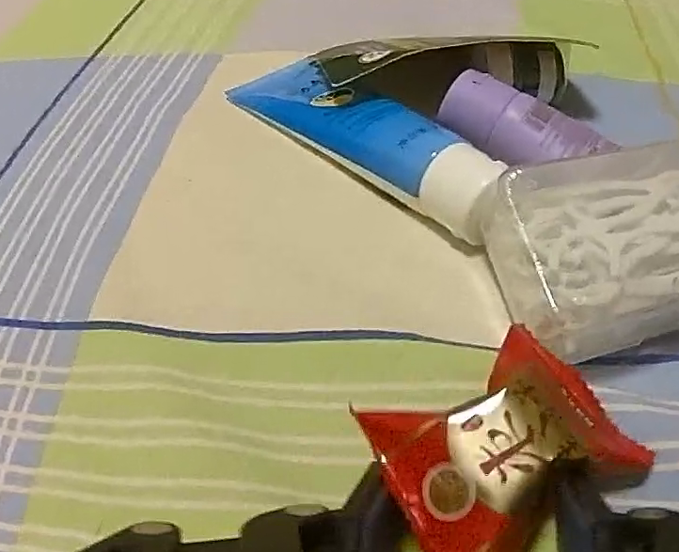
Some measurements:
What's the camera depth reading for pixel column 161, row 228 in mm? Format: JSON
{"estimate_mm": 240}

Are the camera and pixel column 602, row 276 separated by more than 300 millimetres? Format: JSON
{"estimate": false}

Say whether pixel column 7, row 147 sits closer to the lens than pixel column 510, row 469 does. Format: JSON
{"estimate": false}

Which is nearer in depth, pixel column 465, row 313 or pixel column 31, row 467? Format: JSON
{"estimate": "pixel column 31, row 467"}

Is distance camera to pixel column 653, row 175 smaller than 130 millimetres? Format: JSON
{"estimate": false}

Pixel column 510, row 469 and pixel column 602, row 276: distance in mm? Format: JSON
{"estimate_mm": 71}

